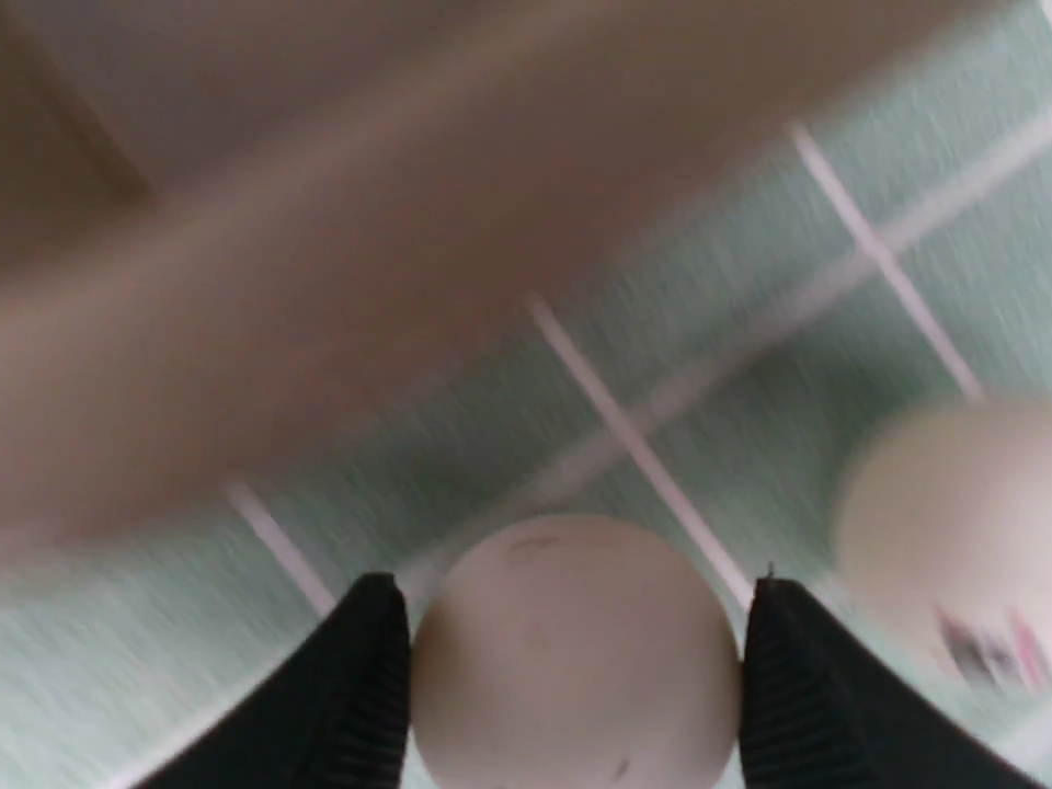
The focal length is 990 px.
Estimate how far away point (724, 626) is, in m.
0.109
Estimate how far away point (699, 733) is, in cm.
10.3
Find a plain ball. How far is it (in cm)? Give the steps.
Position in the image: (578, 670)
Opposite edges: (413, 652), (735, 652)
Apparent span = 735 - 413 = 322 px
Real span ≈ 3.5 cm
Distance from the camera = focal length × real span / apparent span = 990 × 3.5 / 322 = 10.8 cm
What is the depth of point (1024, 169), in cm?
15.7
